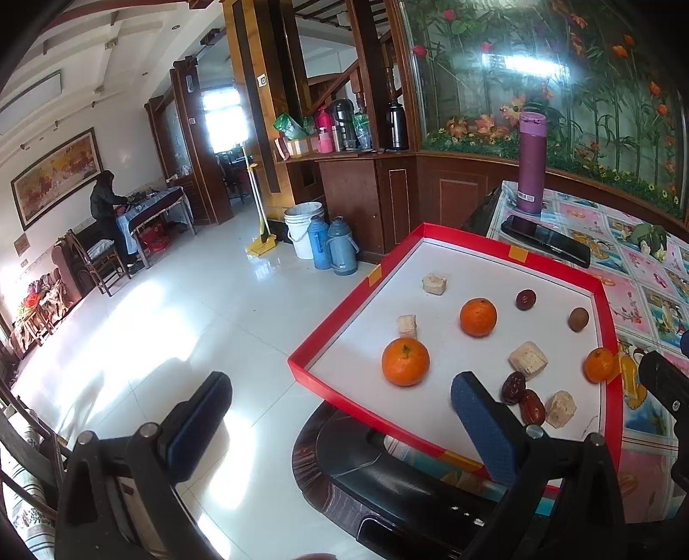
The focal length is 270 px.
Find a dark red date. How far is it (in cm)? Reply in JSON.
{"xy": [532, 409], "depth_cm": 13.9}
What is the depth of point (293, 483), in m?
0.78
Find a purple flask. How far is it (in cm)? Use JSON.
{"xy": [532, 123], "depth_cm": 33.3}
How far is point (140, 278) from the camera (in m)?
2.45
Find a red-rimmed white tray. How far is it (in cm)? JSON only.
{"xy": [336, 362], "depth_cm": 21.4}
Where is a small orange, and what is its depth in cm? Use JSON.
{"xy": [405, 362], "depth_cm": 17.3}
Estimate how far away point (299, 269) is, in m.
1.91
